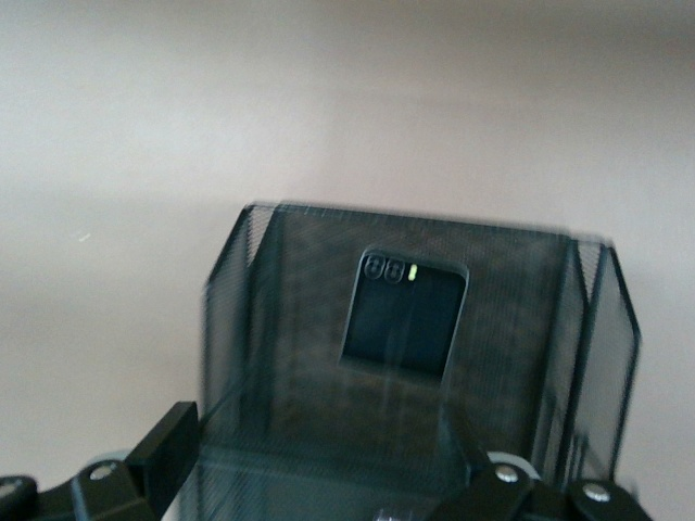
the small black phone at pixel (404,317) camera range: 11.0 inches
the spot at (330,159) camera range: 13.8 inches
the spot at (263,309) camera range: 14.3 inches
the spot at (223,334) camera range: 10.8 inches
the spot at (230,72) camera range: 13.8 inches
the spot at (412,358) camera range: 11.2 inches
